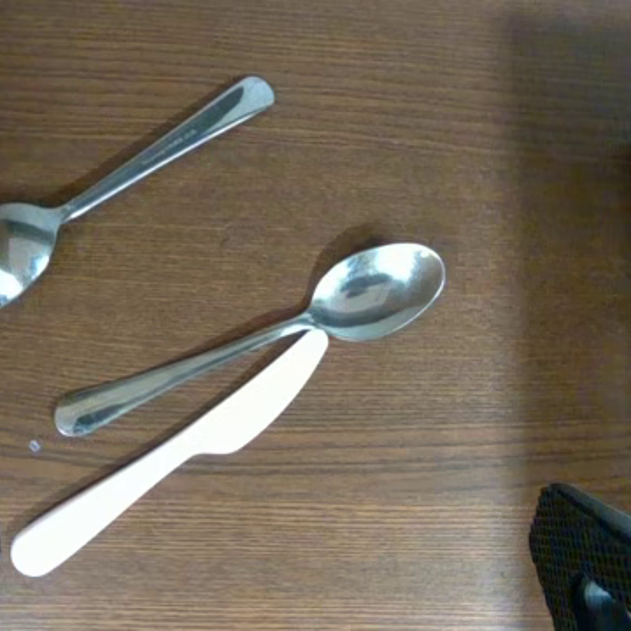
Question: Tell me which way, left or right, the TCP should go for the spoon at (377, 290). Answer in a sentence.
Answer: From the hand's current position, the spoon at (377, 290) is to the right.

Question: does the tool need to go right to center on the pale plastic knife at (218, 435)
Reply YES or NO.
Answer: NO

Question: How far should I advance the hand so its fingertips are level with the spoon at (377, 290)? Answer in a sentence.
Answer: Along the tool axis, the spoon at (377, 290) sits beyond the tool tip by 18.5 cm.

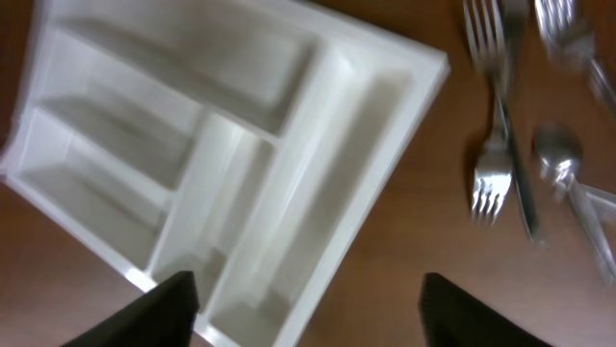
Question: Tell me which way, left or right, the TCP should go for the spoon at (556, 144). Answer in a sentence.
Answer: From the hand's current position, the spoon at (556, 144) is to the right.

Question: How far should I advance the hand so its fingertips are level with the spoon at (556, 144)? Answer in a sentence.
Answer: Along the tool axis, the spoon at (556, 144) sits beyond the tool tip by 16.6 cm.

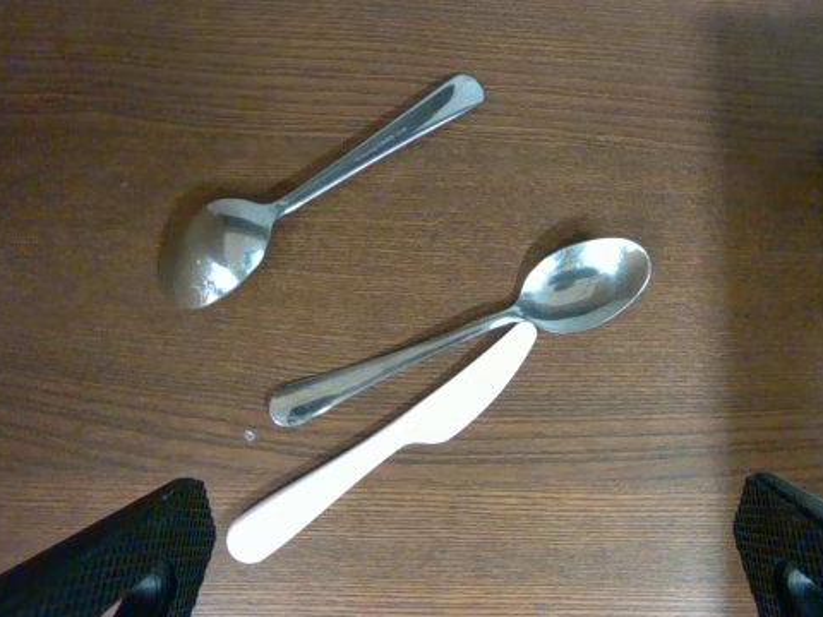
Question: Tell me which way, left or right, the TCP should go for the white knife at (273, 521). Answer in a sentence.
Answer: From the hand's current position, the white knife at (273, 521) is to the left.

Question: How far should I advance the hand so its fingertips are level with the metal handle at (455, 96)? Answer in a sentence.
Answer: Along the tool axis, the metal handle at (455, 96) sits beyond the tool tip by 23.6 cm.

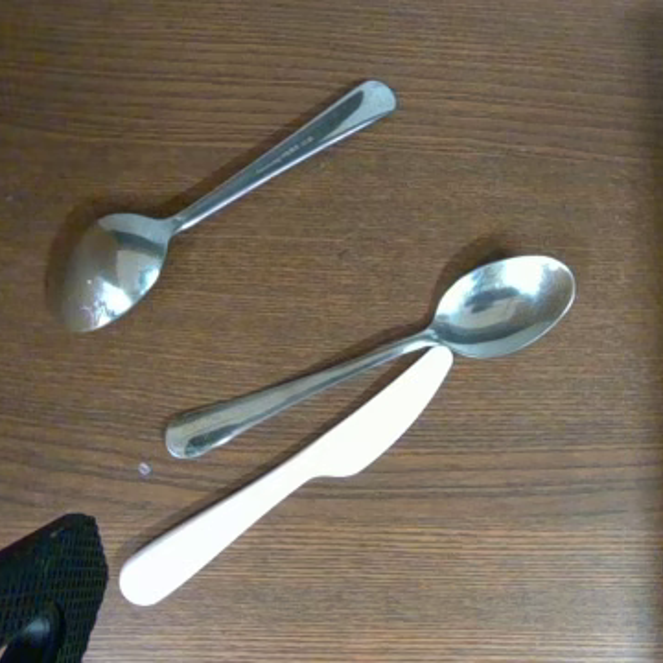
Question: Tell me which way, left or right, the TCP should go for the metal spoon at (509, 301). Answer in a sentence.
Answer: From the hand's current position, the metal spoon at (509, 301) is to the right.

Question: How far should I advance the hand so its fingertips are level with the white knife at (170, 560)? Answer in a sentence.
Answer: Along the tool axis, the white knife at (170, 560) sits beyond the tool tip by 11.8 cm.

